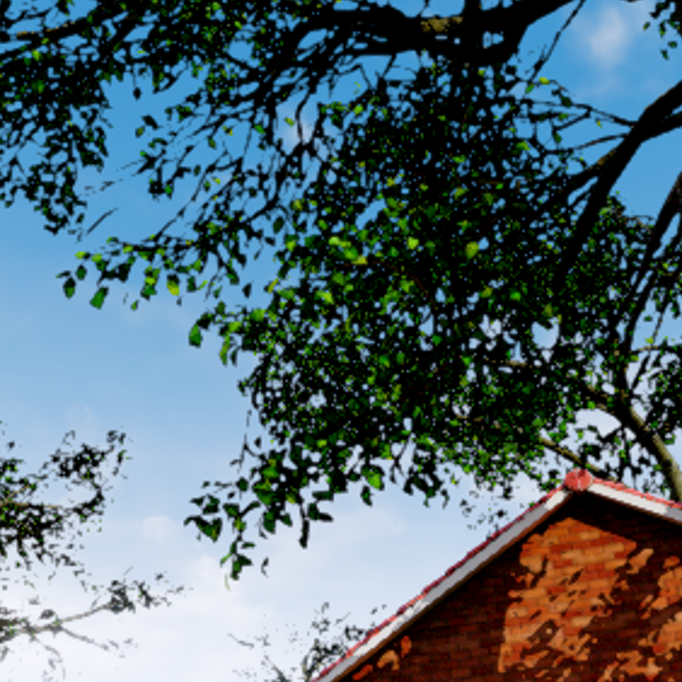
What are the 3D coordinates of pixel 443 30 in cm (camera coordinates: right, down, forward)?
(58, -164, 415)

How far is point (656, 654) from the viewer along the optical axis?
1022 centimetres

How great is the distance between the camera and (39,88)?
6902 millimetres

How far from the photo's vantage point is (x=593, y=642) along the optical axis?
10.6 meters

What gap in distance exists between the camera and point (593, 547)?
11277 mm

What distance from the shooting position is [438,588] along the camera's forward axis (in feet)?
38.1

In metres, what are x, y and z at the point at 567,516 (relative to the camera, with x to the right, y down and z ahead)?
(3.61, 2.78, 11.67)

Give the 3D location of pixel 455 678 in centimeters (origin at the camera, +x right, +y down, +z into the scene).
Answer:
(177, 503, 1115)

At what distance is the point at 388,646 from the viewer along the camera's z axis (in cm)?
1178

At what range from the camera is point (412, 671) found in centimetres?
1146

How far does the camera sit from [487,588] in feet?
38.1

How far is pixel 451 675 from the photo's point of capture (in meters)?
11.2
